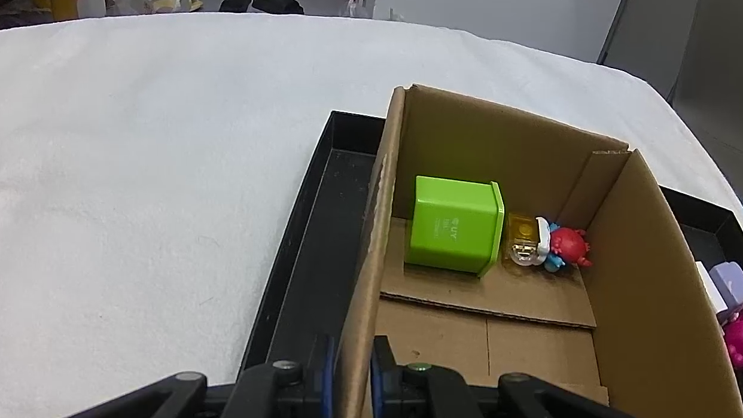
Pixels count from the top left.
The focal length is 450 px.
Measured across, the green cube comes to five centimetres.
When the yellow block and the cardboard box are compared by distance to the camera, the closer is the cardboard box.
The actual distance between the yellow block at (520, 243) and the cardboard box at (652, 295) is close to nine centimetres.
